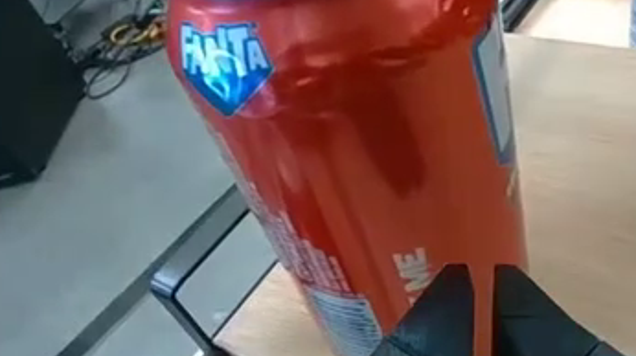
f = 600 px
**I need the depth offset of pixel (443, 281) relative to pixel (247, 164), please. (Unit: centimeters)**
-2.4 cm

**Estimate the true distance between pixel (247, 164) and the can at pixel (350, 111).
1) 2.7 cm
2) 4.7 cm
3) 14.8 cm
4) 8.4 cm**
1

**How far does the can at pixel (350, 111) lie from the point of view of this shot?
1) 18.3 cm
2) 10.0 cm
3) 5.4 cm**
2

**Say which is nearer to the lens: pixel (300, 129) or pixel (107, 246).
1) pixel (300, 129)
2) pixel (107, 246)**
1

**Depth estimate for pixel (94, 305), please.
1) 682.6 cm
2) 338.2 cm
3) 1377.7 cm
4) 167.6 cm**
4

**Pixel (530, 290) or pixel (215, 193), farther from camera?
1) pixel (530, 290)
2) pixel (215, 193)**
2

